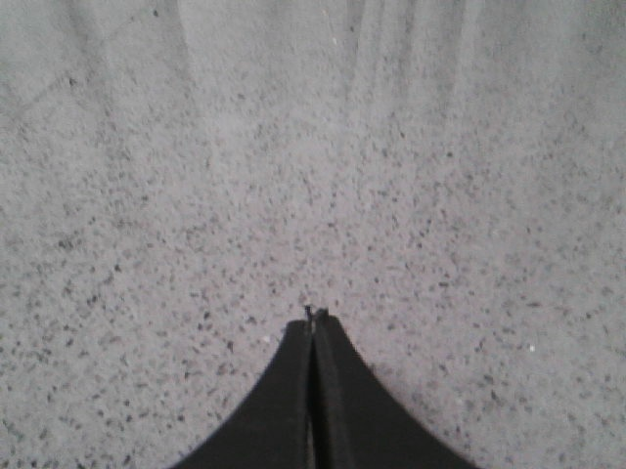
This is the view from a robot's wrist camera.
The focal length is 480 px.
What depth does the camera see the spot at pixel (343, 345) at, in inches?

4 inches from the camera.

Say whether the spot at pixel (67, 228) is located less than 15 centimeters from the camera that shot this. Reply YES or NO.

NO

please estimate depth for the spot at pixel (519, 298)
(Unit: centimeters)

Maybe 16 centimeters.

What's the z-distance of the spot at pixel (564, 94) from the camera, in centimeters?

Roughly 26 centimeters from the viewpoint.

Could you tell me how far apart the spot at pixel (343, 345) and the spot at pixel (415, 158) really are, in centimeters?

Estimated: 14 centimeters.

